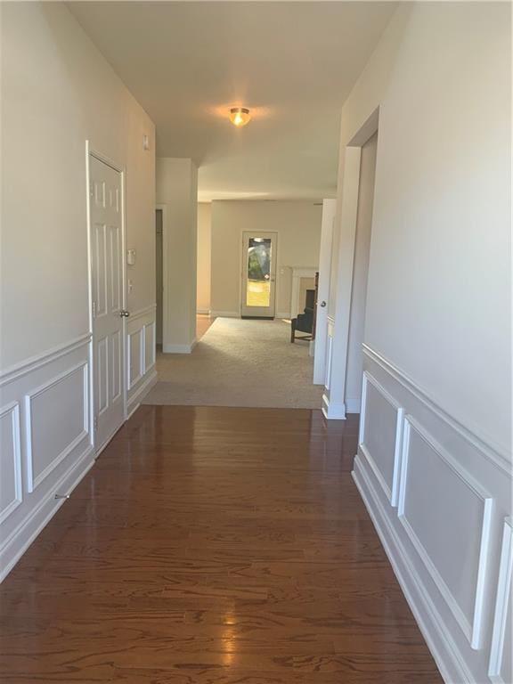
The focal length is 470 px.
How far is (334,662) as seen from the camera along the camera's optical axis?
1574mm

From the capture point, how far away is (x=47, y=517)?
233cm

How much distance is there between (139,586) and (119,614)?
0.16 m

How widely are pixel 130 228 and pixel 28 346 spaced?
197 centimetres

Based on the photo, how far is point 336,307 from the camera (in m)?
3.99

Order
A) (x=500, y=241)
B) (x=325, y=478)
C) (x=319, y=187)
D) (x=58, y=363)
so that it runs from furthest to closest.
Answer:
(x=319, y=187)
(x=325, y=478)
(x=58, y=363)
(x=500, y=241)

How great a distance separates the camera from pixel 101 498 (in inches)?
102

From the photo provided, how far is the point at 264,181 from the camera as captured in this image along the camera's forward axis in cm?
755

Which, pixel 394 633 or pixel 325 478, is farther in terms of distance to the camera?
pixel 325 478

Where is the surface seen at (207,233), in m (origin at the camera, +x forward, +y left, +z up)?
(11.20, 1.17, 2.56)

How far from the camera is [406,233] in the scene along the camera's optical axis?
212cm

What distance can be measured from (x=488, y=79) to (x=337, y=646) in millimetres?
1889

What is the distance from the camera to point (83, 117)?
8.89 feet

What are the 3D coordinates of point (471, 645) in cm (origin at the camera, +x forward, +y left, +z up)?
(137, -62, -88)

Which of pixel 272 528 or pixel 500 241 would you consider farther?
pixel 272 528

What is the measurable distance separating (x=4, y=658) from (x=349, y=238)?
133 inches

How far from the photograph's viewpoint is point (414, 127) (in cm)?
204

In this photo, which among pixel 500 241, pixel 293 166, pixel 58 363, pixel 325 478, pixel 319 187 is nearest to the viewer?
pixel 500 241

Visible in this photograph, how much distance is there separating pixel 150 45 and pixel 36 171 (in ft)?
4.16

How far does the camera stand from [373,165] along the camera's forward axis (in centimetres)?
374

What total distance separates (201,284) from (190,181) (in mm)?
5386

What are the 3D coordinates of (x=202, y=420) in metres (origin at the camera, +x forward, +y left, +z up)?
(3.89, 0.44, -0.65)

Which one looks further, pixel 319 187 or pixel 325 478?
pixel 319 187
